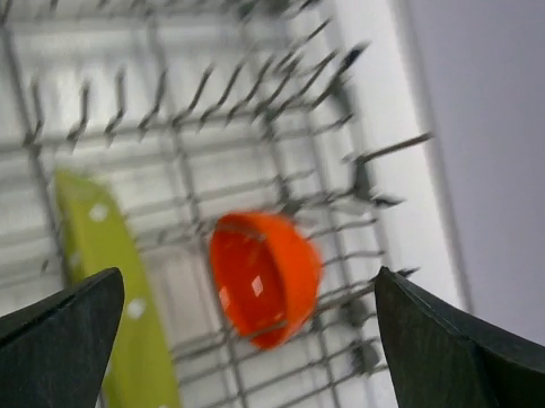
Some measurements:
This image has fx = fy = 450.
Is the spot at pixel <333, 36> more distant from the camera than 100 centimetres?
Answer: No
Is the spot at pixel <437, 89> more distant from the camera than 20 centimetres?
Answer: Yes
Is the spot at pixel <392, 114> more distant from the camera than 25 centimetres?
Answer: Yes
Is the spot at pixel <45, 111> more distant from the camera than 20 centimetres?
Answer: Yes
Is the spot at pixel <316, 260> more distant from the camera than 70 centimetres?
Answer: No
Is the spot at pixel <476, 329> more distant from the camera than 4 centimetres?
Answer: Yes
